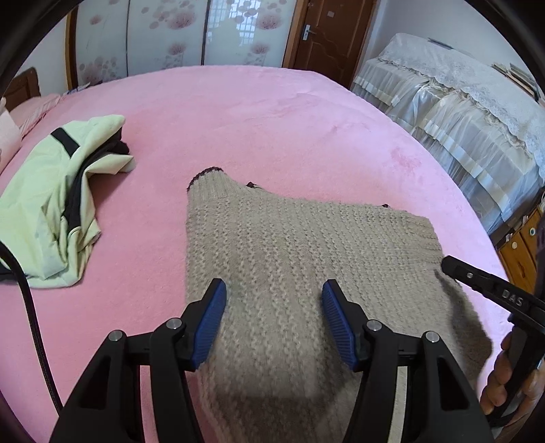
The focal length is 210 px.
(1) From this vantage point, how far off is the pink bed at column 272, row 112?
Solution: The depth is 42.5 cm.
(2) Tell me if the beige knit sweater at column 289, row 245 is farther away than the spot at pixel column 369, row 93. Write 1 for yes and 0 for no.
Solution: 0
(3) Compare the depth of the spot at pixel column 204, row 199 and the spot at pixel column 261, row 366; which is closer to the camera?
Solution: The spot at pixel column 261, row 366 is nearer the lens.
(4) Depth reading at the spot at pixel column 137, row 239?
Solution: Depth: 18.3 cm.
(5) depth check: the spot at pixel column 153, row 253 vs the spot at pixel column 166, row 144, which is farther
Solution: The spot at pixel column 166, row 144, it's more distant.
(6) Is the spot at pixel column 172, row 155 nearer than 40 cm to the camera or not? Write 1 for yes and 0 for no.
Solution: 1
